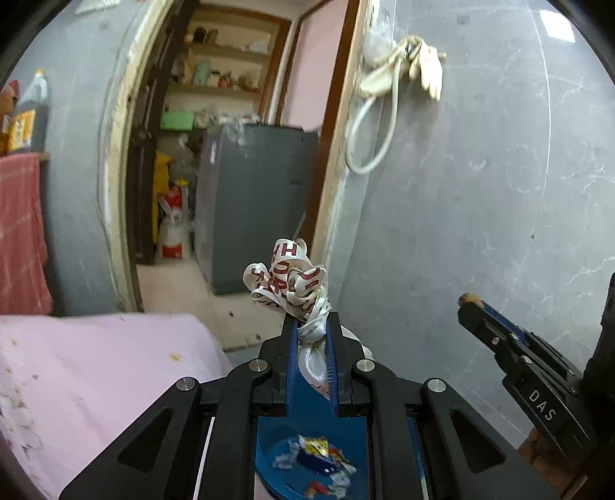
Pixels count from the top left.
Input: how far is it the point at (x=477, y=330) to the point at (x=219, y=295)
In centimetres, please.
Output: 121 centimetres
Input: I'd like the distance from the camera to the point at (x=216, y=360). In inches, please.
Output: 10 inches
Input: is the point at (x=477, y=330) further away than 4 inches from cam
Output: Yes
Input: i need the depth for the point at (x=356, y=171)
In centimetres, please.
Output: 69 centimetres
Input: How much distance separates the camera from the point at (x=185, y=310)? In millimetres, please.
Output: 1008 millimetres
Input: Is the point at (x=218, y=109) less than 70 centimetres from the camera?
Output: No
